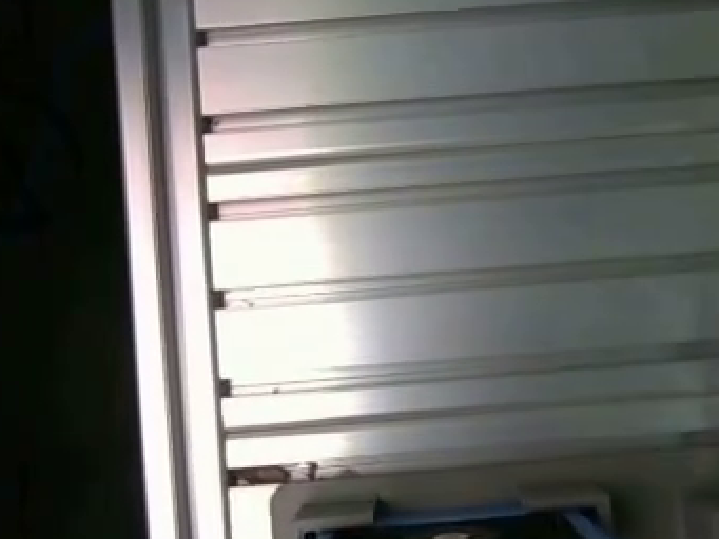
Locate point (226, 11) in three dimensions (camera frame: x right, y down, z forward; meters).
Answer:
(-0.059, -0.116, 0.391)

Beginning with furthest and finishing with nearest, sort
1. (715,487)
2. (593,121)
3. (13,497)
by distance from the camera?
(13,497) → (593,121) → (715,487)

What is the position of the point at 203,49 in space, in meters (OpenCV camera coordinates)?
(-0.070, -0.099, 0.388)

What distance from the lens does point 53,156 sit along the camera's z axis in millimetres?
1256

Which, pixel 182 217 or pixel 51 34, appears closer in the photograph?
pixel 182 217

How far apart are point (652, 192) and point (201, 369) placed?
0.711 ft

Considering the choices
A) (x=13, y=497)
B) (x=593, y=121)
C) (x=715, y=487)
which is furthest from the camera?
(x=13, y=497)

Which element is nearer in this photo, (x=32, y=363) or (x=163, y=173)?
(x=163, y=173)

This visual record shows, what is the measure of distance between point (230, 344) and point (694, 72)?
242 millimetres

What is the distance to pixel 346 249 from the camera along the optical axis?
37.6cm

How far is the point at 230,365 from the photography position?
37.4 cm

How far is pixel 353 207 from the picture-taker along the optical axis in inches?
14.91

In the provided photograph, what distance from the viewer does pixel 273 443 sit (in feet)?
1.213

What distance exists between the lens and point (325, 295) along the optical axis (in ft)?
1.234

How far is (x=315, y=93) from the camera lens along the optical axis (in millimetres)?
384

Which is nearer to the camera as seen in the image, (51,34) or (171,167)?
(171,167)

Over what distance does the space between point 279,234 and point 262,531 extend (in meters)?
0.132

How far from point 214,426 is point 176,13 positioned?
7.36 inches

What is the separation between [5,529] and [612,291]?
110.7 cm

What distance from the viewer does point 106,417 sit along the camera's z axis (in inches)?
47.77

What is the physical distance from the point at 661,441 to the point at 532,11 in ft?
0.663

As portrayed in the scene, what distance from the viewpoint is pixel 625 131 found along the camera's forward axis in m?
0.372

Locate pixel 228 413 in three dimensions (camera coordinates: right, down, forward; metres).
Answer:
(-0.058, 0.064, 0.372)
